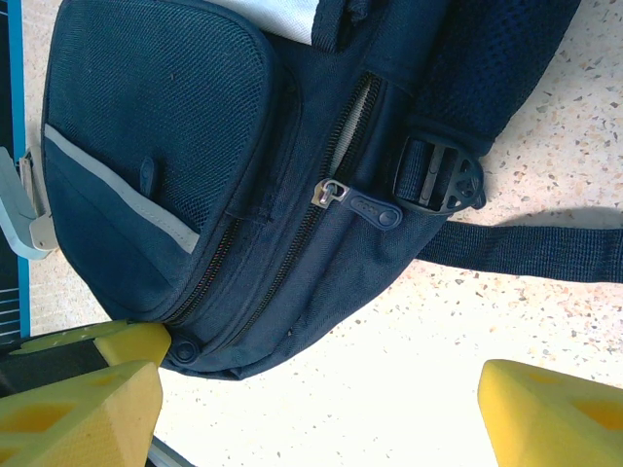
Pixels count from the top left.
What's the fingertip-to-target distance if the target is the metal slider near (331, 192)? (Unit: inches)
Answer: ~3.4 in.
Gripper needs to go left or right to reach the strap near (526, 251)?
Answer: Right.
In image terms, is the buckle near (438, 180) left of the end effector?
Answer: No.
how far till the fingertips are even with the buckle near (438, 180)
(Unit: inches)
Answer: ~3.2 in.
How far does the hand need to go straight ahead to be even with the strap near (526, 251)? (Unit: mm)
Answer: ~93 mm.
